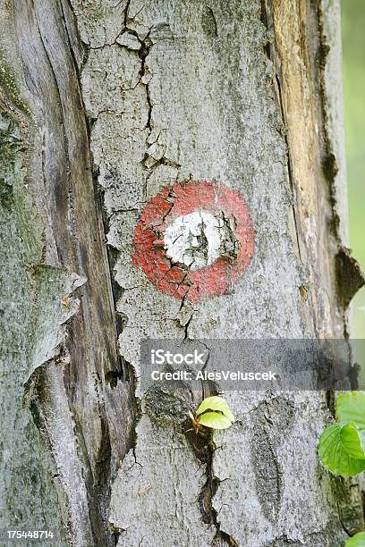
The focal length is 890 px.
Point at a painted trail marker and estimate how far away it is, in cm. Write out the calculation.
Pixel: (194, 239)
Edge pixels: (149, 280), (241, 197)
Size in the image = √((241 − 149)² + (280 − 197)²) = 124 px
True size ≈ 10.3 cm
Depth = focal length × true size ÷ size in the image = 890 × 10.3 ÷ 124 = 73.9 cm
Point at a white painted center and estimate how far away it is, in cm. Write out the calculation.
Pixel: (194, 239)
Edge pixels: (166, 253), (223, 225)
Size in the image = √((223 − 166)² + (253 − 225)²) = 64 px
True size ≈ 5.2 cm
Depth = focal length × true size ÷ size in the image = 890 × 5.2 ÷ 64 = 72.3 cm
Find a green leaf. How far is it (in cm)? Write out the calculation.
Pixel: (216, 407)
Edge pixels: (201, 403), (233, 415)
Size in the image = √((233 − 201)² + (415 − 403)²) = 34 px
True size ≈ 2.7 cm
Depth = focal length × true size ÷ size in the image = 890 × 2.7 ÷ 34 = 70.7 cm
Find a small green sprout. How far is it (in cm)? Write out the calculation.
Pixel: (212, 415)
Edge pixels: (191, 421), (229, 409)
Size in the image = √((229 − 191)² + (421 − 409)²) = 40 px
True size ≈ 3.2 cm
Depth = focal length × true size ÷ size in the image = 890 × 3.2 ÷ 40 = 71.2 cm
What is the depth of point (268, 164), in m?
0.755
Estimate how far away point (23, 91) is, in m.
0.729
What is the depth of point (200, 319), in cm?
73.8
